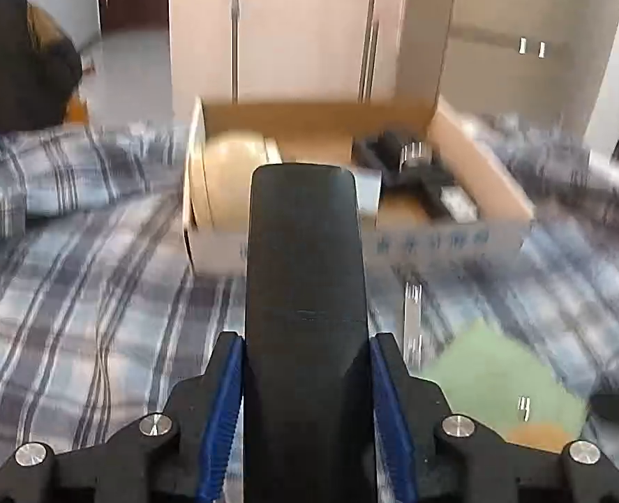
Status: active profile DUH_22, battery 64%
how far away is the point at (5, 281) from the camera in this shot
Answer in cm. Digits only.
24.3

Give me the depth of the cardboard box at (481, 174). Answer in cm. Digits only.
34.2

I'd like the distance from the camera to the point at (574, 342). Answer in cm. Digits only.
24.2

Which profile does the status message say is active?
The active profile is DUH_22.

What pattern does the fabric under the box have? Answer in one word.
Plaid

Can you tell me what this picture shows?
A black gripper with blue pads holds a long dark object above checked fabric, with an open cardboard box of items and a green piece of material nearby.

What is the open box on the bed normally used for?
It is normally used for holding or carrying things.

